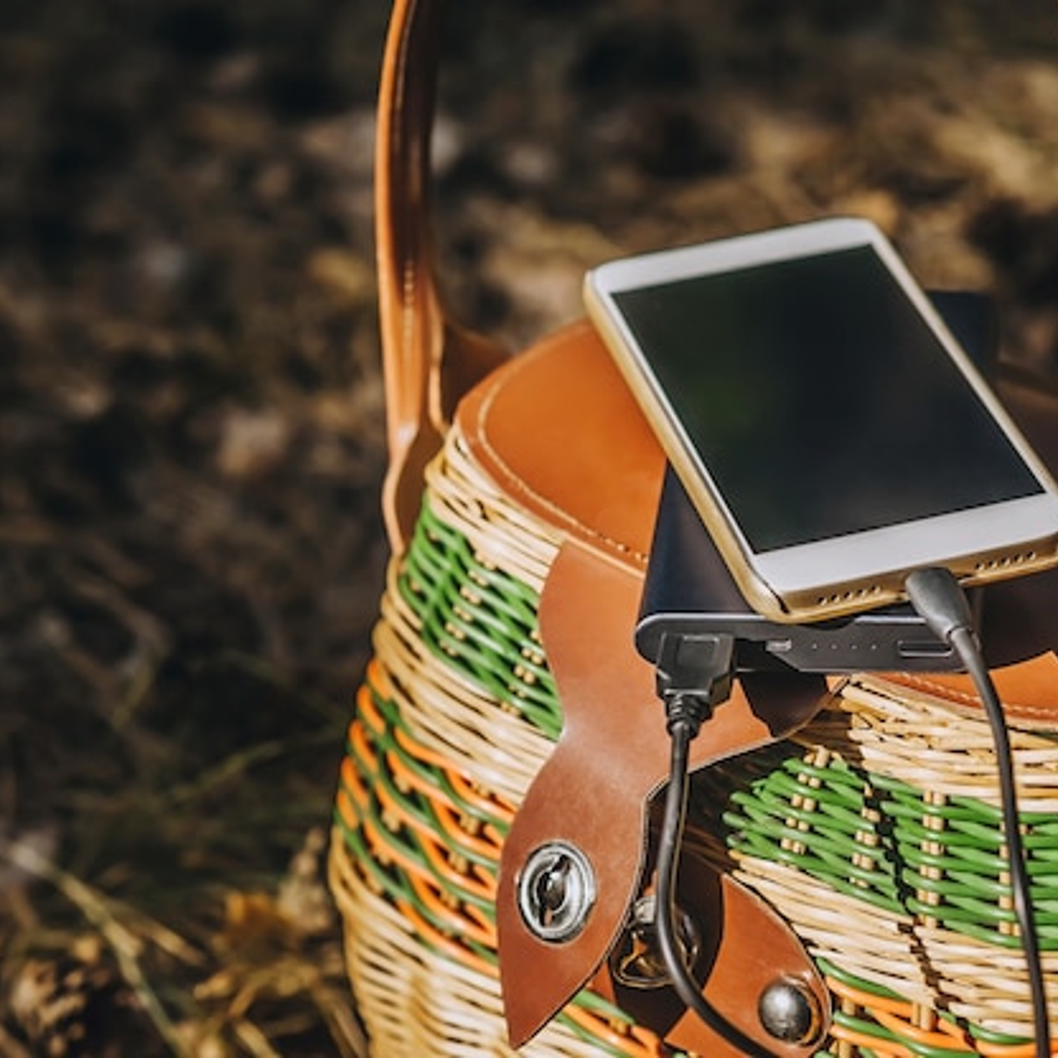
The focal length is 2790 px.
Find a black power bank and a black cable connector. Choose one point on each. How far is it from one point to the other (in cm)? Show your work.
Black power bank: pixel (792, 644), depth ≈ 66.6 cm
Black cable connector: pixel (693, 675), depth ≈ 66.3 cm
Offset in the image plane ≈ 2.5 cm
Depth offset = 66.6 - 66.3 = 0.3 cm
Distance = √(offset in the image plane² + depth offset²) = √(2.5² + 0.3²) = 2.5 cm
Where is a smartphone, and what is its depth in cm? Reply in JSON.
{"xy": [825, 418], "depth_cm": 70.7}
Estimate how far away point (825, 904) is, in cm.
68.3
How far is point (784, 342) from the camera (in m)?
0.736
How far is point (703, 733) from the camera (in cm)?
68.0
